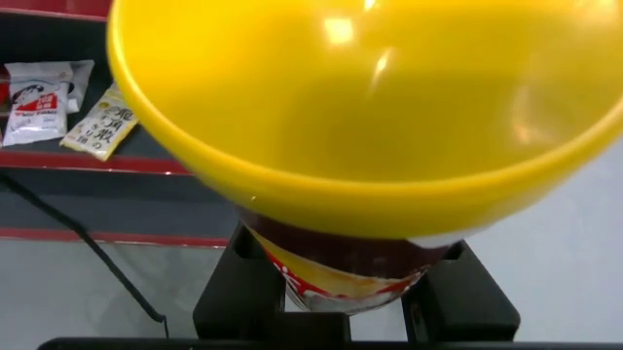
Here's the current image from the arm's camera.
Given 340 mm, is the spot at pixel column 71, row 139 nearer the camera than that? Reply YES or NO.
NO.
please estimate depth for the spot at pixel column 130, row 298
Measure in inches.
Around 43.2 in.
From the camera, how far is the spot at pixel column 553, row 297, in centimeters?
Around 121.4 cm.
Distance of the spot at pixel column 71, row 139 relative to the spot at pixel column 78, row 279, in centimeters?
Around 60.3 cm.
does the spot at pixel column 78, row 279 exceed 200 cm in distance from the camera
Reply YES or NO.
NO.
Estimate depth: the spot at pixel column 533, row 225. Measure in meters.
Around 1.299 m.
